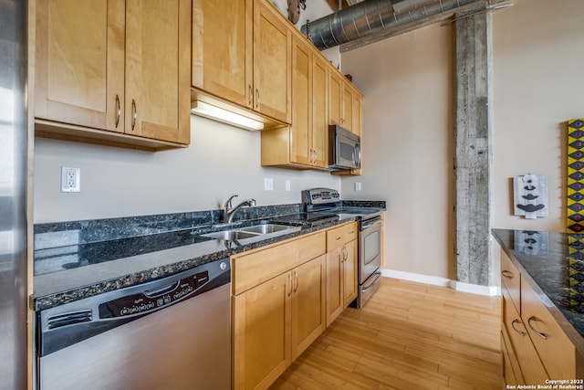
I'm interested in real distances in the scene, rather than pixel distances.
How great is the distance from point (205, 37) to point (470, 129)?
2.81 m

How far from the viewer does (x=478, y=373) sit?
5.41 ft

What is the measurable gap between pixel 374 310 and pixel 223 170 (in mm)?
1905

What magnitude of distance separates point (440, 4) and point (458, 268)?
8.83 feet

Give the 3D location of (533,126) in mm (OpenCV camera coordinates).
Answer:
(2432, -690, 2617)

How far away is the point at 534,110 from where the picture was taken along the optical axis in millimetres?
2615

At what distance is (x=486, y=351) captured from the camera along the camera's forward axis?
6.10 feet

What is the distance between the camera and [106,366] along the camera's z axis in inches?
29.1

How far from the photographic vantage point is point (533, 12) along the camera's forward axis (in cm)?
263

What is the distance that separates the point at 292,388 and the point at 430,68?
3.52 metres

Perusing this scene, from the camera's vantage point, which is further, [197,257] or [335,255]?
[335,255]

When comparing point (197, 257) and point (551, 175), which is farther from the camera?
point (551, 175)

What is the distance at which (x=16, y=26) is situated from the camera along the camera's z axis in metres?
0.57

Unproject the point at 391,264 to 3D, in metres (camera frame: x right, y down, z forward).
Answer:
(1.30, 0.90, 3.38)

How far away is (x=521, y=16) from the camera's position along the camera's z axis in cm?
268

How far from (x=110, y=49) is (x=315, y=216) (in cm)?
190

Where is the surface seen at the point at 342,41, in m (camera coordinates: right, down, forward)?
(0.55, -1.68, 2.84)

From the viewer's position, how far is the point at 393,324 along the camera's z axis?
2.22m

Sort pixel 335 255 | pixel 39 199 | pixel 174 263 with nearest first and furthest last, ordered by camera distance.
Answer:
pixel 174 263 < pixel 39 199 < pixel 335 255

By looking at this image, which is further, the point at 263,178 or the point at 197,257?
the point at 263,178

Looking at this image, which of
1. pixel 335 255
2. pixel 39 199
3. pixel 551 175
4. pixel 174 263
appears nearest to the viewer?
pixel 174 263

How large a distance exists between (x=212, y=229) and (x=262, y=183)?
30.8 inches

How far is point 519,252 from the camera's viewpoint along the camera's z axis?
1050mm
